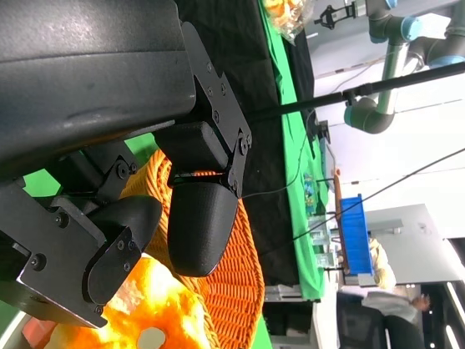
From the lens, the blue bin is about 107.4 centimetres away.
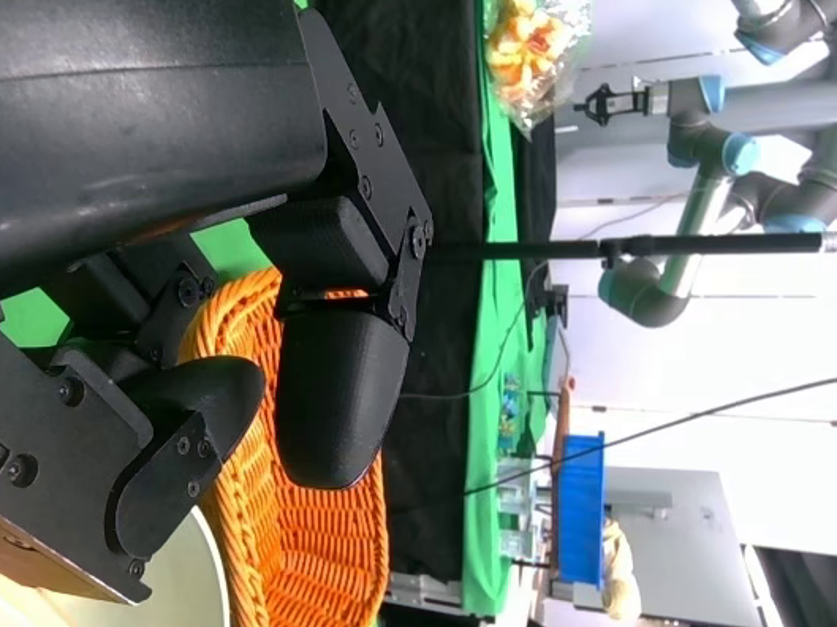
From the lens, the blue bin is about 107.9 centimetres away.
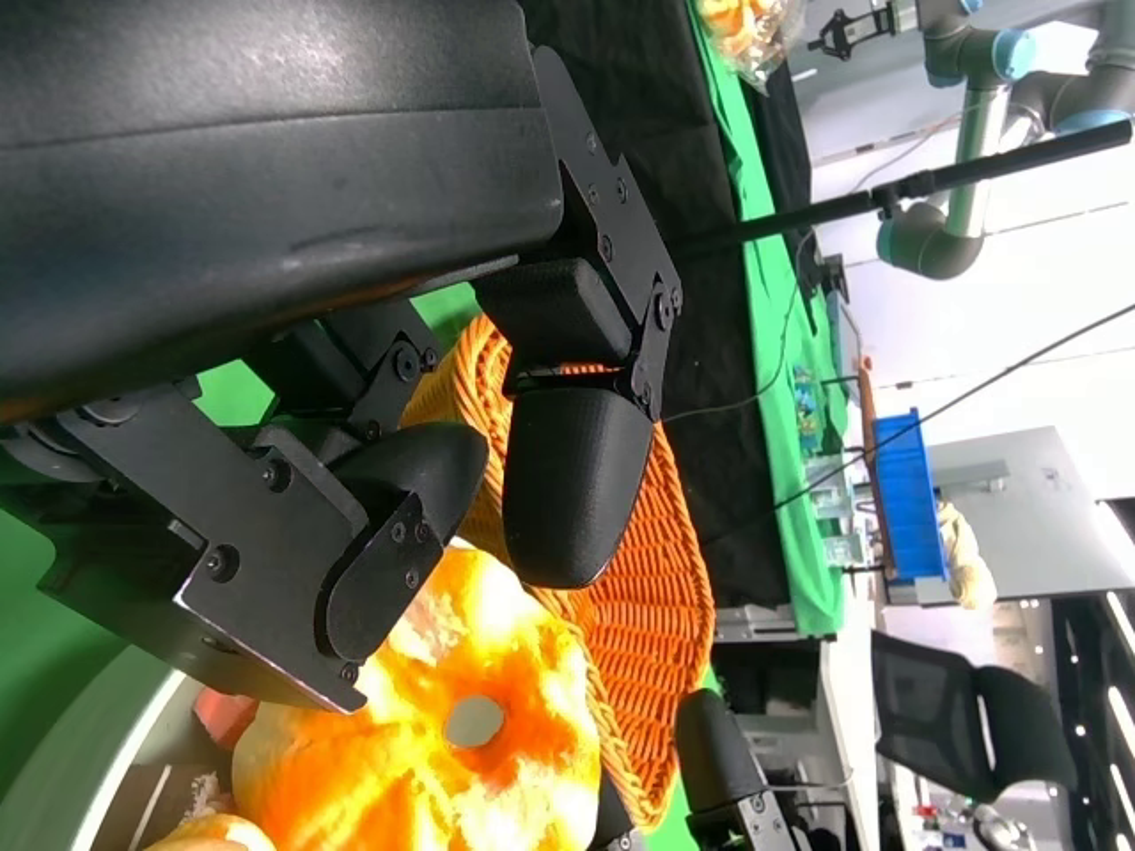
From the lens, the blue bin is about 107.0 centimetres away.
